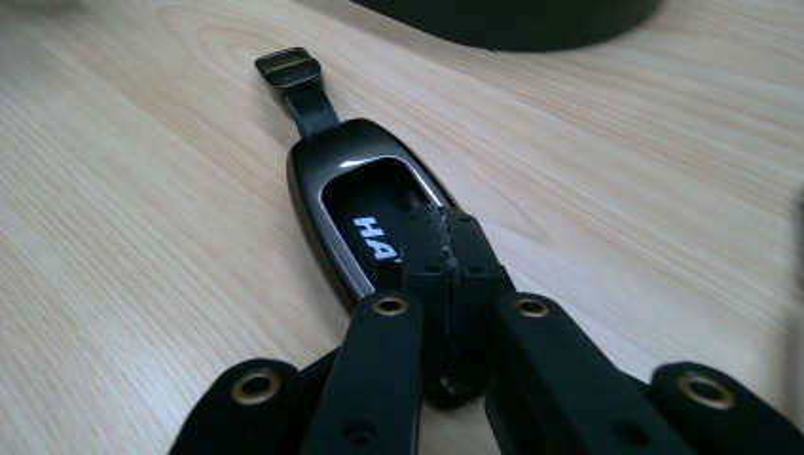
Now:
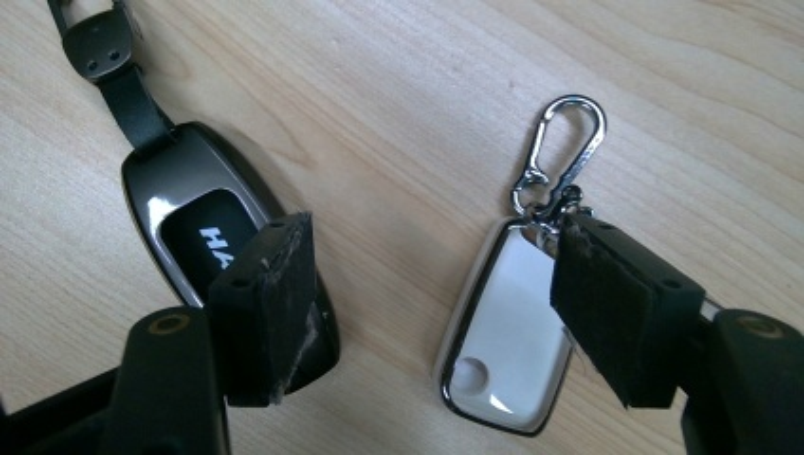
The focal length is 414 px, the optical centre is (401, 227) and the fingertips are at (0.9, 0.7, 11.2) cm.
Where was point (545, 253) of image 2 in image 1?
out of view
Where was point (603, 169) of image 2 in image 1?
out of view
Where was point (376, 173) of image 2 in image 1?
[622, 251]
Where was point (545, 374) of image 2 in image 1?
out of view
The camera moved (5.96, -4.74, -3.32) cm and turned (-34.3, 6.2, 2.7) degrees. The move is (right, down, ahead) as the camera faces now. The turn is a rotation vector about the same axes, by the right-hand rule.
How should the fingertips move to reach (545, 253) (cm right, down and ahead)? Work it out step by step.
Match in image 1: out of view, so can't triangulate
Depth by eye ~ 13.7 cm
Right of the camera = (x - centre x) * depth / focal length = (545 - 401) * 13.7 / 414 = 4.8 cm
Down from the camera = (y - centre y) * depth / focal length = (253 - 227) * 13.7 / 414 = 0.9 cm
Offset = (right, down, depth) - fingertips = (4.8, 0.9, 13.7) - (0.9, 0.7, 11.2) = (3.9, 0.2, 2.5) cm
Would closing now pinch that exact spot? no
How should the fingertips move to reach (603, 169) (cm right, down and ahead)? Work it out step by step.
Match in image 1: out of view, so can't triangulate
Depth by eye ~ 14.7 cm
Right of the camera = (x - centre x) * depth / focal length = (603 - 401) * 14.7 / 414 = 7.2 cm
Down from the camera = (y - centre y) * depth / focal length = (169 - 227) * 14.7 / 414 = -2.1 cm
Offset = (right, down, depth) - fingertips = (7.2, -2.1, 14.7) - (0.9, 0.7, 11.2) = (6.3, -2.8, 3.5) cm
Would closing now pinch that exact spot? no
